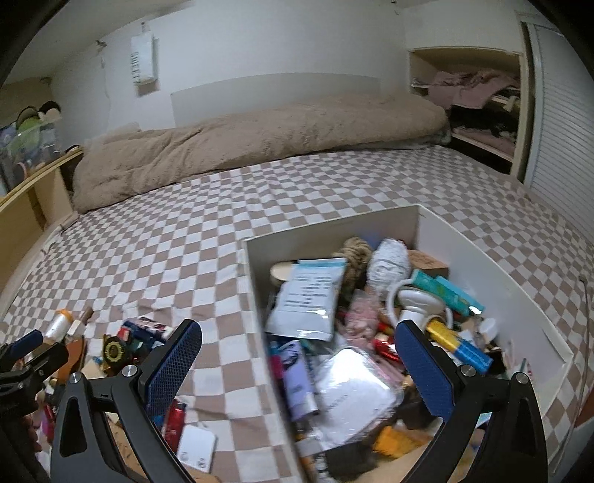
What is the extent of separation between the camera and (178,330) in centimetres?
9.1

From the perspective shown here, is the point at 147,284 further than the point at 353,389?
Yes

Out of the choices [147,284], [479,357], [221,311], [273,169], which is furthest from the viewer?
[273,169]

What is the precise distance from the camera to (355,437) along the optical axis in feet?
0.416

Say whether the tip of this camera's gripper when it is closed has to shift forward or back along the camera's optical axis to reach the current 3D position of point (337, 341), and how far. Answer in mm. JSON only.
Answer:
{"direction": "forward", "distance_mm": 74}

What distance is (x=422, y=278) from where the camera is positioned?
0.222 meters

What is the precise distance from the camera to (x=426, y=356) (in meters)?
0.073

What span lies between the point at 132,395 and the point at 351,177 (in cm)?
72.7

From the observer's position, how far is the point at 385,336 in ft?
0.636

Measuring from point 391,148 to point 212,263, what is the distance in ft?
2.959

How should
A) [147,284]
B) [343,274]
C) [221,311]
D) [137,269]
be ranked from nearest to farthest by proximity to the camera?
[343,274] → [221,311] → [147,284] → [137,269]

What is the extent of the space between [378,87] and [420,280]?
1.333 metres

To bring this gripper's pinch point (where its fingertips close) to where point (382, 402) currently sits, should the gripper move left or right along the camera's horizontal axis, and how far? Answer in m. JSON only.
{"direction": "right", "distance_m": 0.063}

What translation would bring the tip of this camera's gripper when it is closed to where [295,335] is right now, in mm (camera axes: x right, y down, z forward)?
(-4, 38, 77)

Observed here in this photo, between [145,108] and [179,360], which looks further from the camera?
[145,108]

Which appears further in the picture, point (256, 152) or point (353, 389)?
point (256, 152)

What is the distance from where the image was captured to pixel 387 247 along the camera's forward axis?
265mm

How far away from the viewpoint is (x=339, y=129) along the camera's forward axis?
810 mm

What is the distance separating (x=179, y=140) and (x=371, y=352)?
40.26 inches

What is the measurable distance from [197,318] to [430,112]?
1.223 meters

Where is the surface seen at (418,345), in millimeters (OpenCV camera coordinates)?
(50, 37, 81)

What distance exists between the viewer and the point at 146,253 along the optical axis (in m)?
0.454

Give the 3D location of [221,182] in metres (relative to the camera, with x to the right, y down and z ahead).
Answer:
(-0.269, -0.254, 0.733)

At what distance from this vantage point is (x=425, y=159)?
791 millimetres

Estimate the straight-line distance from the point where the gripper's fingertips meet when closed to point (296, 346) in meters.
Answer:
0.080

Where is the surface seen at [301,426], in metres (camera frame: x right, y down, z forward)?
(0.002, 0.139, 0.149)

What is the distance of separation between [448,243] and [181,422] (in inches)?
15.77
